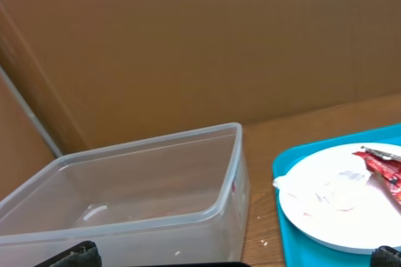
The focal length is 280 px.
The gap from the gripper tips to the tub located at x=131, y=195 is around 0.411 metres.
